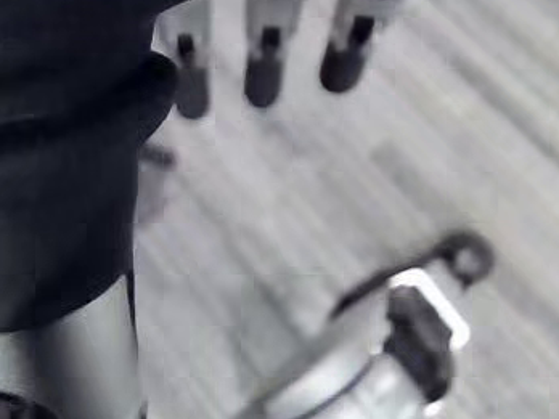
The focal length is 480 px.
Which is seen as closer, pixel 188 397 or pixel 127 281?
pixel 127 281

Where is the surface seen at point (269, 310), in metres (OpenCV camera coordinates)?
(-0.016, 0.127, 0.629)

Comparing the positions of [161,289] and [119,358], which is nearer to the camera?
[119,358]

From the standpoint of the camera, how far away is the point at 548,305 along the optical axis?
1.902 ft

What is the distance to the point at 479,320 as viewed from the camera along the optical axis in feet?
1.934

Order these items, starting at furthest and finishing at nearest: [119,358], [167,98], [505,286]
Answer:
[505,286] → [119,358] → [167,98]

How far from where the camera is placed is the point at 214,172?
0.653 m

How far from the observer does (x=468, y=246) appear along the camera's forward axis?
23.35 inches

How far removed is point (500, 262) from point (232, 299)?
0.320 meters

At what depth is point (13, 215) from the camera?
0.057 meters

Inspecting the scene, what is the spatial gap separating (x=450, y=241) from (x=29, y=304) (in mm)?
577

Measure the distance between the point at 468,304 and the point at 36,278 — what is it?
58.8 cm

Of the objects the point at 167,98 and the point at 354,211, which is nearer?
the point at 167,98

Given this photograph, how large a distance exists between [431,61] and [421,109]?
62mm

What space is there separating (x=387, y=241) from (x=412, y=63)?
224 millimetres

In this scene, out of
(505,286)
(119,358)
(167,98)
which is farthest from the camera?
(505,286)

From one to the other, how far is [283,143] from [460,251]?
246mm

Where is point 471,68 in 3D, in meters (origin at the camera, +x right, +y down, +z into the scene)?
(0.229, -0.172, 0.600)

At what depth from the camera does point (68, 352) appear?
78 millimetres

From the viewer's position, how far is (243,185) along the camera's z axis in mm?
645

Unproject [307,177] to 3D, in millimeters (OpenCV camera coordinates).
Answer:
(34, -42, 629)

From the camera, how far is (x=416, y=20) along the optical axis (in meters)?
0.613

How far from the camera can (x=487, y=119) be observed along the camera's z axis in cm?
59.4
